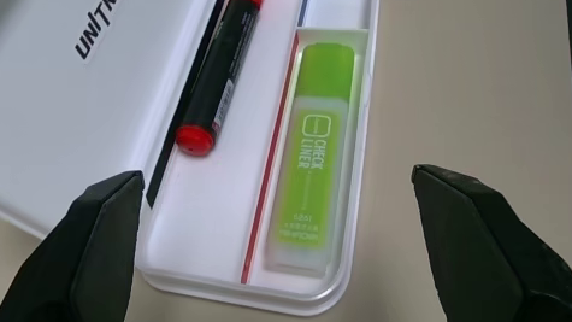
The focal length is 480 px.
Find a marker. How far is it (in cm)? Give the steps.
Position in the image: (223, 62)
Edge pixels: (206, 53), (240, 67)
Size in the image = sqrt((240 - 206)**2 + (67 - 53)**2) = 37 px
Actual size ~ 1.8 cm
Depth = focal length * actual size / size in the image = 480 * 1.8 / 37 = 23.4 cm
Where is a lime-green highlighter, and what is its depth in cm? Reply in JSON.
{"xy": [312, 159], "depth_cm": 19.8}
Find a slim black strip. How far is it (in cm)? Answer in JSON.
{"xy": [183, 98], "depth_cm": 22.7}
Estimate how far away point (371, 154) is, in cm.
21.1
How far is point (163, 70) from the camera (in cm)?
23.1
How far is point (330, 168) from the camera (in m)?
0.196
